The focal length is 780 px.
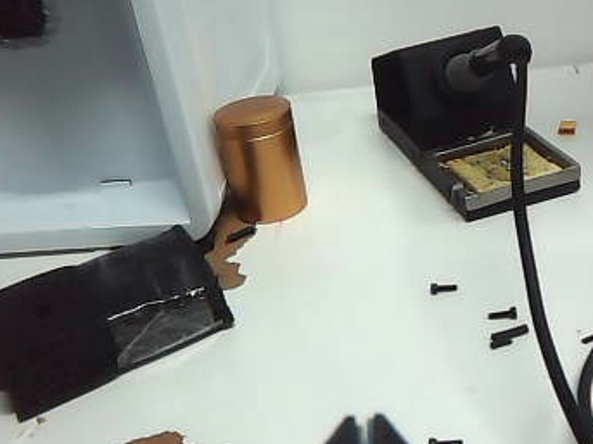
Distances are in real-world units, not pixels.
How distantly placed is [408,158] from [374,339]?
18.4 cm

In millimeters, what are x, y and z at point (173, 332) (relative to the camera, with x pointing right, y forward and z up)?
(-59, 381, -53)

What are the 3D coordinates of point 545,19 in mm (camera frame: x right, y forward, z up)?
(198, 616, 161)

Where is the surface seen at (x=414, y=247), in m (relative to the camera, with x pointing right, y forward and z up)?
(0.064, 0.423, -0.014)

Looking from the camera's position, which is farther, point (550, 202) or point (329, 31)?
point (329, 31)

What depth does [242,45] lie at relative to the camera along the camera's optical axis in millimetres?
543

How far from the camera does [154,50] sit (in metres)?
0.40

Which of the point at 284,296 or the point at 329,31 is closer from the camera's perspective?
the point at 284,296

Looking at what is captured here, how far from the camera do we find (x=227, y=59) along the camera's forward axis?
1.645 feet

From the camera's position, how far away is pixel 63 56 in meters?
0.45

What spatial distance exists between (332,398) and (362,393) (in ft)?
0.04

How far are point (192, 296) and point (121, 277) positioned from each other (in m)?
0.04

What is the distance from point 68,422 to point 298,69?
1.280 feet

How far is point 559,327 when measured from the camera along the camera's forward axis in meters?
0.35

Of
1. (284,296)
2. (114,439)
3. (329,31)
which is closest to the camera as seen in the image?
(114,439)

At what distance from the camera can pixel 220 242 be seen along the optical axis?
464 mm

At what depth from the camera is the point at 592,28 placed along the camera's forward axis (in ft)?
2.02

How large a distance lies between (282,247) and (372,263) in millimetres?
57

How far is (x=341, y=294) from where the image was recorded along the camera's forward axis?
0.40m

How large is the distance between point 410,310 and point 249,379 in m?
0.08

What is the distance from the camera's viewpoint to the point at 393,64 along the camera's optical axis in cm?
50.2

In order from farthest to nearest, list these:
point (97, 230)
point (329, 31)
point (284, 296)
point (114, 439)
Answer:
1. point (329, 31)
2. point (97, 230)
3. point (284, 296)
4. point (114, 439)

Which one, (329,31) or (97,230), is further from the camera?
(329,31)
